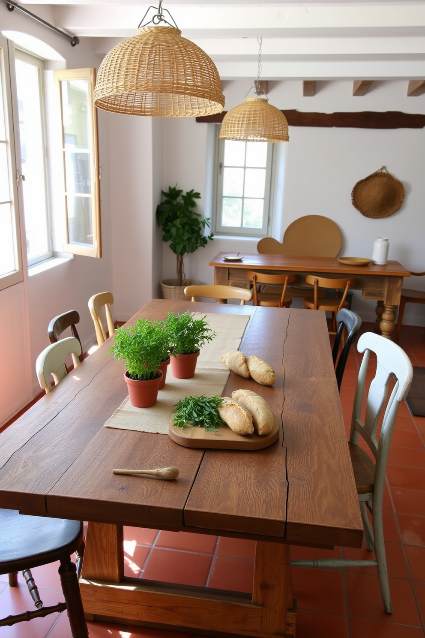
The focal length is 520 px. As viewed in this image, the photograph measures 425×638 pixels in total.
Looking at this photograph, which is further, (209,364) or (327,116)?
(327,116)

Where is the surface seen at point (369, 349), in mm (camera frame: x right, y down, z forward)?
(696, 134, 2314)

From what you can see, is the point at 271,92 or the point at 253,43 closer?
the point at 253,43

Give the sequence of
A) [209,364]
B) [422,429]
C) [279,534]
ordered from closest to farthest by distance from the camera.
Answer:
[279,534], [209,364], [422,429]

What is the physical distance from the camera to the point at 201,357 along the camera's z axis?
2.39 metres

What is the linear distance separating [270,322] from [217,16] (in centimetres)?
231

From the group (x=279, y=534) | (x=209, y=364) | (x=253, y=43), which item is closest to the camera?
(x=279, y=534)

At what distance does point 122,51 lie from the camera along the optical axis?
1750 mm

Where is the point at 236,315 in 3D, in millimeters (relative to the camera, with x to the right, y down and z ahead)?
(145, -20, 3182)

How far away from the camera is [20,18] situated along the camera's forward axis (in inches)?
134

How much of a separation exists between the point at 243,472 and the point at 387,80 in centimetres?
526

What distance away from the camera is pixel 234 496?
4.47 feet

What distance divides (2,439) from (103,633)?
87cm

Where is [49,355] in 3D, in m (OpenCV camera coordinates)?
(-0.66, 0.15, 2.11)

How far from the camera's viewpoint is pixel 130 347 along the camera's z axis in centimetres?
171

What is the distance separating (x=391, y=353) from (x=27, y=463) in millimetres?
1427

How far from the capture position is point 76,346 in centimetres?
235

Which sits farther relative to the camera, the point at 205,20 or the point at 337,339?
the point at 205,20

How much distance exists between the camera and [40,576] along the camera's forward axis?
216 centimetres

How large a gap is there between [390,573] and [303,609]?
47 cm

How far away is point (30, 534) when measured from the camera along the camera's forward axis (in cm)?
166

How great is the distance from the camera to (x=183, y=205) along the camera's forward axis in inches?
237

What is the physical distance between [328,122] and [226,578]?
500 cm
